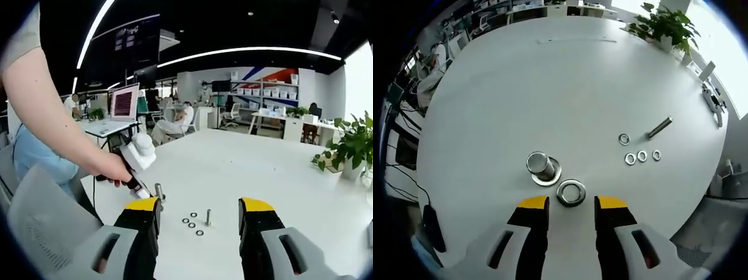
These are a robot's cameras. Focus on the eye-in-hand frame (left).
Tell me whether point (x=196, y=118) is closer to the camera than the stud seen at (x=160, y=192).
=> No.
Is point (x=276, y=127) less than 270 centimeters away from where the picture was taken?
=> No.
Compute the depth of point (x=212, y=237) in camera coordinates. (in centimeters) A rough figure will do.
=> Approx. 25 centimeters.
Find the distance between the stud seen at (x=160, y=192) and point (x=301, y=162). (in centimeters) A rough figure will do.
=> Approx. 71 centimeters.
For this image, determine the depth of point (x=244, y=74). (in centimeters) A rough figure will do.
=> Approx. 483 centimeters.
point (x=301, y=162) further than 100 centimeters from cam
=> No.
